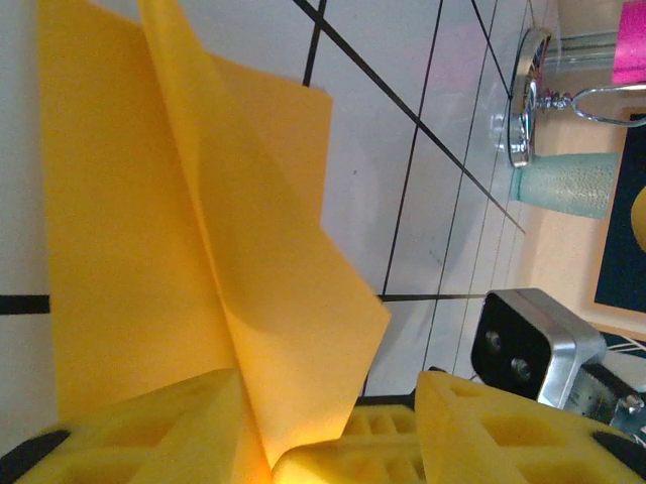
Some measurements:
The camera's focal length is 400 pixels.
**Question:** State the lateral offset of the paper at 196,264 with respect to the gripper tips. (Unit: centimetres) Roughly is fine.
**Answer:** 4 cm left.

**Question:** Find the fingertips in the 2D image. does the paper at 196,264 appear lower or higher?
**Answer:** Higher.

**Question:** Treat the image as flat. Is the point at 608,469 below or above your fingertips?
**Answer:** Below.

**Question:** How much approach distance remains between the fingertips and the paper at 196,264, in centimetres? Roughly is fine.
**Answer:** 3 cm.

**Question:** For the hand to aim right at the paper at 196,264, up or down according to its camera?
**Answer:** Up.

